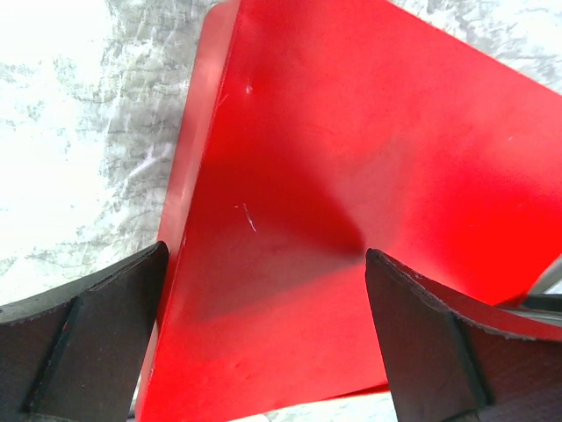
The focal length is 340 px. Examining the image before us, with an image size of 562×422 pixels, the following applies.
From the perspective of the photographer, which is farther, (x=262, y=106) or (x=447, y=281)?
(x=447, y=281)

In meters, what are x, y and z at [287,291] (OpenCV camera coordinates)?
(0.003, 0.034, 0.149)

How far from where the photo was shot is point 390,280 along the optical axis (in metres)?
0.116

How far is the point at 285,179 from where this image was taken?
4.97 inches

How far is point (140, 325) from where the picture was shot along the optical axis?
120 mm

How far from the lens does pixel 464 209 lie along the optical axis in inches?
6.75

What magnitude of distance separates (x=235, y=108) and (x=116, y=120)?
0.275 ft

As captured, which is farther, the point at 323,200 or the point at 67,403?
the point at 323,200

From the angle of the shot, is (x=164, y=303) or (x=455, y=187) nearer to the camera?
(x=164, y=303)

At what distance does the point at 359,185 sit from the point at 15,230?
0.555 ft

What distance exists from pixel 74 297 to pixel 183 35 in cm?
12.4

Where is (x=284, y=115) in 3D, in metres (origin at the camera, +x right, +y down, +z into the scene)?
(0.002, -0.033, 0.116)

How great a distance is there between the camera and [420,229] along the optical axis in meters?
0.164

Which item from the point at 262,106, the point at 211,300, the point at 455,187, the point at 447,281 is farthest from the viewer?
the point at 447,281

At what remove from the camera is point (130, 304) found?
0.368 feet

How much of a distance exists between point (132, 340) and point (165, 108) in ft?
0.354

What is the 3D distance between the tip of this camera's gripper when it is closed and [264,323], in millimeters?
32

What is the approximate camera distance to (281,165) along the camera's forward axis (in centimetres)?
12.3

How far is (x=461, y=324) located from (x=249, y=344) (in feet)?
0.340

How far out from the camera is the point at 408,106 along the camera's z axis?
13.4cm

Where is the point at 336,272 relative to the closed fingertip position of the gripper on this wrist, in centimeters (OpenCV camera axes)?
(3.2, 0.9, 0.6)

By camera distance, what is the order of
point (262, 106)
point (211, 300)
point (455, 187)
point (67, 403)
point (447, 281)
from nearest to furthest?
1. point (67, 403)
2. point (262, 106)
3. point (211, 300)
4. point (455, 187)
5. point (447, 281)

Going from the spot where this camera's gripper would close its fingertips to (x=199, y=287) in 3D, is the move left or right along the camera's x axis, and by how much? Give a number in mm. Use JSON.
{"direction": "left", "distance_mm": 25}

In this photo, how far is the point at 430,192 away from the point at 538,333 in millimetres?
104

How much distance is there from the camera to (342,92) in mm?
121

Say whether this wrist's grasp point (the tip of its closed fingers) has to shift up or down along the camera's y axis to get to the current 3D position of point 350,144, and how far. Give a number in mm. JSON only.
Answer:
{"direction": "up", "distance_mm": 44}

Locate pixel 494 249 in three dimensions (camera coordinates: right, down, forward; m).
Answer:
(0.126, 0.021, 0.199)
